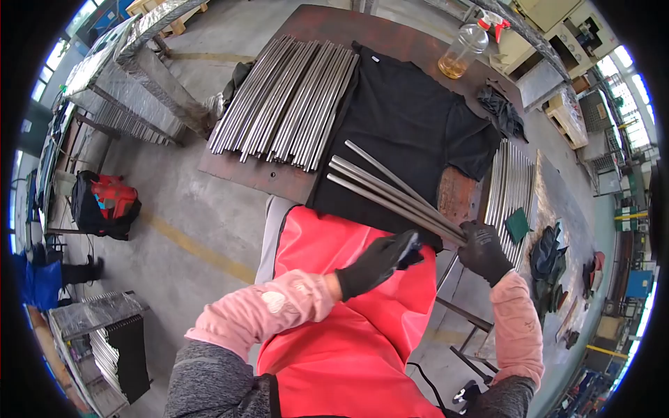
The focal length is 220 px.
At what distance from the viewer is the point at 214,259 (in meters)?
1.068

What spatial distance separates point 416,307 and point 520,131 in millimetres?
660

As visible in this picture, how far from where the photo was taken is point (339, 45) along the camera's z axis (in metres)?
0.445

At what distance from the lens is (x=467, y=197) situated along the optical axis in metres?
0.456

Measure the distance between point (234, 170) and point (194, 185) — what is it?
0.961m

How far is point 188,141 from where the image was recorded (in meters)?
1.135

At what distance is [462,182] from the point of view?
1.497 ft

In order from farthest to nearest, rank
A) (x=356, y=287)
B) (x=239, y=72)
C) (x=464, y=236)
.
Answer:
1. (x=239, y=72)
2. (x=464, y=236)
3. (x=356, y=287)

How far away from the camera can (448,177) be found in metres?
0.454

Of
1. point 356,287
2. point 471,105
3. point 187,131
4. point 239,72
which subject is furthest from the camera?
point 187,131

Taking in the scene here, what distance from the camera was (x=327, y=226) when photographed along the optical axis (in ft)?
1.590

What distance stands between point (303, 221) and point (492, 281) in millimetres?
415

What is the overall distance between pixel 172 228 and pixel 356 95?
1.271 meters

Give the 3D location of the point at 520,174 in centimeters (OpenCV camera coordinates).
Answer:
(53.3, -11.0, 45.2)

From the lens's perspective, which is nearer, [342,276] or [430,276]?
[342,276]

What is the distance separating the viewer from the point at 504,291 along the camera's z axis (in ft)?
0.857

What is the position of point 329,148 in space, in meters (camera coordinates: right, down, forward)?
(-0.020, -0.132, 0.435)

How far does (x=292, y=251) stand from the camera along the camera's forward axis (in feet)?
1.508

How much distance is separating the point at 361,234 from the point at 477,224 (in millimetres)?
265

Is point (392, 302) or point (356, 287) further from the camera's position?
point (392, 302)

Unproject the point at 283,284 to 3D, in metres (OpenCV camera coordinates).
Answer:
(-0.082, 0.108, 0.299)

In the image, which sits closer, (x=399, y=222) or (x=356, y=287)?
(x=356, y=287)

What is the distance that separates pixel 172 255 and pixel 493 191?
158.9 centimetres
